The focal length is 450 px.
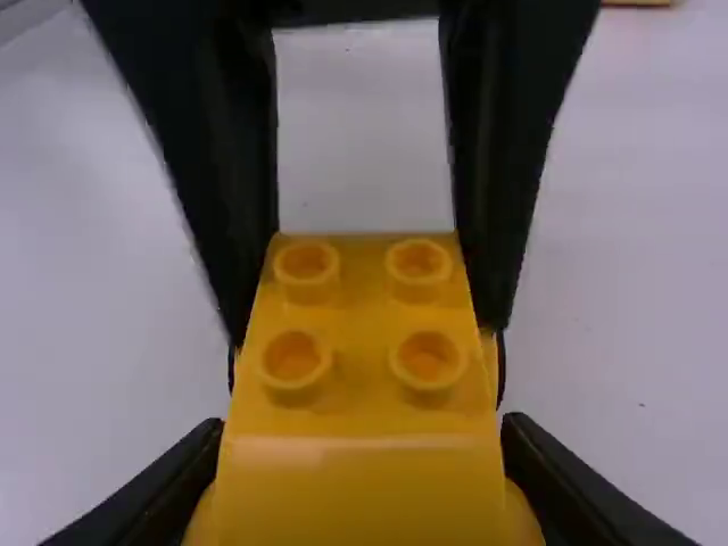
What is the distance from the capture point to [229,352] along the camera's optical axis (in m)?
0.129

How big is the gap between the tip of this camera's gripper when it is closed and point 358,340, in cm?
3.8

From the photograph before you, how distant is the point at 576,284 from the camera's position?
5.75 inches

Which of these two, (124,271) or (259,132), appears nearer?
(259,132)

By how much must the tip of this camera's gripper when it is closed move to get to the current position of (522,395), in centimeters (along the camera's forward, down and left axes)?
(2.4, -0.3, -4.1)

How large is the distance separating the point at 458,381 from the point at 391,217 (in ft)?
0.379

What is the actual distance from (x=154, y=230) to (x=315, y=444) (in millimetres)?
139

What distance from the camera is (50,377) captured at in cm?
12.5

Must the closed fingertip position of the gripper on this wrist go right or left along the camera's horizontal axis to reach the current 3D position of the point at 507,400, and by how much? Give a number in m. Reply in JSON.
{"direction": "right", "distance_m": 0.037}

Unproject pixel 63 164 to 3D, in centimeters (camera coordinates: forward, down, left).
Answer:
(20.1, -5.2, 13.7)

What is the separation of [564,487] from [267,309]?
52mm

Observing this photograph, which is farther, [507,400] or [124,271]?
[124,271]

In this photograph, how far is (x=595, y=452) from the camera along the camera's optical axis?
0.108 meters

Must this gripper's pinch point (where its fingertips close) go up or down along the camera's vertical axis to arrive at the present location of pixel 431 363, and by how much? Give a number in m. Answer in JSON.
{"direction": "up", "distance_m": 0.023}

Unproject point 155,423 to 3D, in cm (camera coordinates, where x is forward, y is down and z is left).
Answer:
(11.5, 3.8, 5.4)

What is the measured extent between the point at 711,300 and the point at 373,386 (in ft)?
0.445

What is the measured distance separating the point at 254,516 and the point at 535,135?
6.5cm

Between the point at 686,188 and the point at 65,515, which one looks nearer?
the point at 65,515

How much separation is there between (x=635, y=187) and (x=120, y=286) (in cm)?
20.1

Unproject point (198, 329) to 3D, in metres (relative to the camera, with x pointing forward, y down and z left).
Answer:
(0.136, 0.016, 0.051)

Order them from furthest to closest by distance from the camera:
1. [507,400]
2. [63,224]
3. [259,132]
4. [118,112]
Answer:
[118,112], [63,224], [507,400], [259,132]

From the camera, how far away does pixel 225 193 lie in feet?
0.221

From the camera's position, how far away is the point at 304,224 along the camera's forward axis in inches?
6.65

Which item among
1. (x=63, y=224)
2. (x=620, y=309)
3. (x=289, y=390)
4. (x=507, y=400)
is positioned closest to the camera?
(x=289, y=390)

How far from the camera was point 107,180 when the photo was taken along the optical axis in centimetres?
19.2

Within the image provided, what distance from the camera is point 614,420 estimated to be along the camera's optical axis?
114 millimetres

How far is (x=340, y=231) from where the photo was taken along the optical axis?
16.6cm
